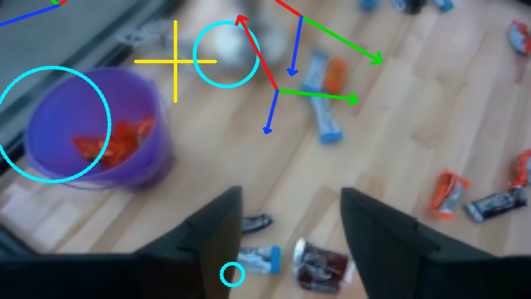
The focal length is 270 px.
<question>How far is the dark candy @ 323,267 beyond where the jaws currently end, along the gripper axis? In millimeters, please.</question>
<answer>172 millimetres.</answer>
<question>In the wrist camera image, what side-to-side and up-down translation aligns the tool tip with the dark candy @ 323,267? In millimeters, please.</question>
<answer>Right by 59 millimetres, down by 197 millimetres.</answer>
